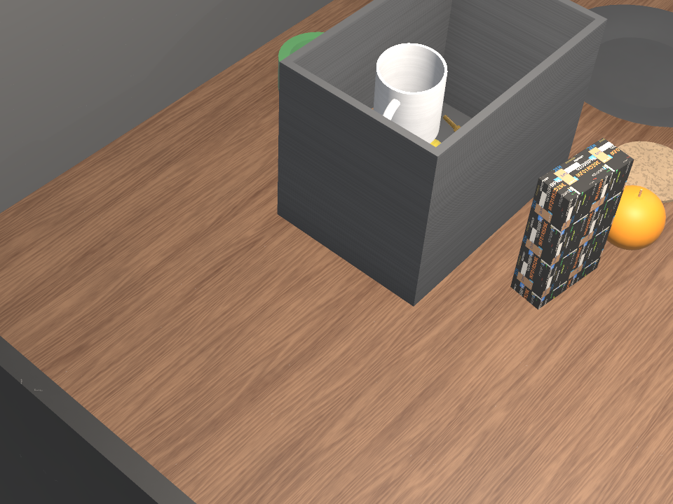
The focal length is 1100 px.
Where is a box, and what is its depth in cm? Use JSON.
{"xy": [570, 222], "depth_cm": 110.0}
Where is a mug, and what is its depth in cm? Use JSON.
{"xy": [411, 77], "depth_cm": 119.2}
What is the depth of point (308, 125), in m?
1.131
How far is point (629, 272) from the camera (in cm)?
123.4
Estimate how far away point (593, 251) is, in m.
1.195
